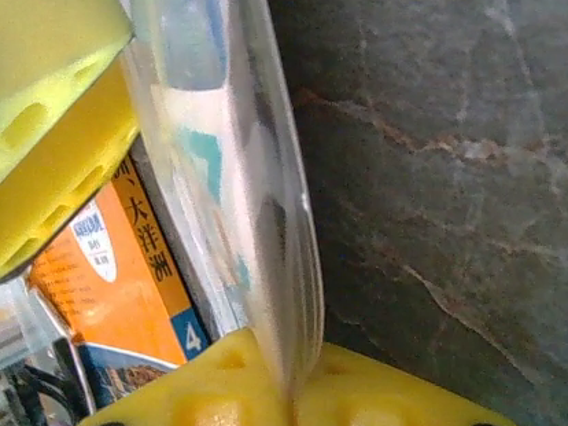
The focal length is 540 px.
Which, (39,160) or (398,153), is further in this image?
(39,160)

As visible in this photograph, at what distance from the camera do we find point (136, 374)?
0.217 metres

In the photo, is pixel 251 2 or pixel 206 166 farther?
pixel 206 166

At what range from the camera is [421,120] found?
0.218ft

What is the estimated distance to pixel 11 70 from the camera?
7.8cm

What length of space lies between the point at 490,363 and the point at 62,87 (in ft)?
0.258

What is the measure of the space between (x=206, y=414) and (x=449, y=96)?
0.170 ft

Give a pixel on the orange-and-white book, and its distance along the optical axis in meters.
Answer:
[122, 276], 0.180 meters

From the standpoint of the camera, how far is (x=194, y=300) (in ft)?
0.522

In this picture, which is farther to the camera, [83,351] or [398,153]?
[83,351]

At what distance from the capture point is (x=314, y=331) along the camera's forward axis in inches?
3.26

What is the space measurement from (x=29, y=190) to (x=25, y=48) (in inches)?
2.12

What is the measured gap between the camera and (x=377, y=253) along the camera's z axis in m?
0.085

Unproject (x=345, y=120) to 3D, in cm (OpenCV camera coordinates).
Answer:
(0.9, -1.4, 7.8)

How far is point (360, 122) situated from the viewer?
0.250 ft

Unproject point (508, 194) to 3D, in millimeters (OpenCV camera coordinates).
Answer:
(26, -2, 61)

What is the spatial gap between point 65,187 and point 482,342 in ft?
0.320

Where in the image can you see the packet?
(225, 111)

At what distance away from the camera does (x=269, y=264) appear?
0.261 feet
